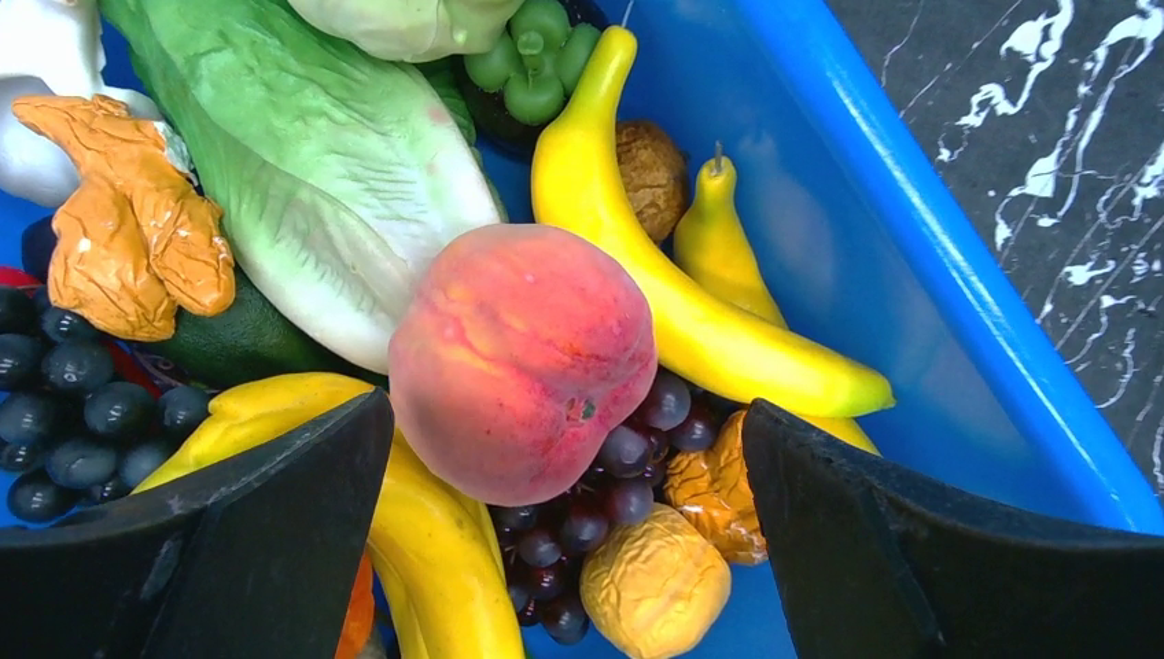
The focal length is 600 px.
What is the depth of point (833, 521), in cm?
9.7
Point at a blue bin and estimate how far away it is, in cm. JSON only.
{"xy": [750, 76], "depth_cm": 17.0}
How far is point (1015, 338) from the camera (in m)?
0.151
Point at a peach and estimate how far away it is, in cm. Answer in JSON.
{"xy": [523, 357], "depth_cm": 14.3}
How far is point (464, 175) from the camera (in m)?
0.198
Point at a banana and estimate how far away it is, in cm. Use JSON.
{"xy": [729, 350], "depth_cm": 20.3}
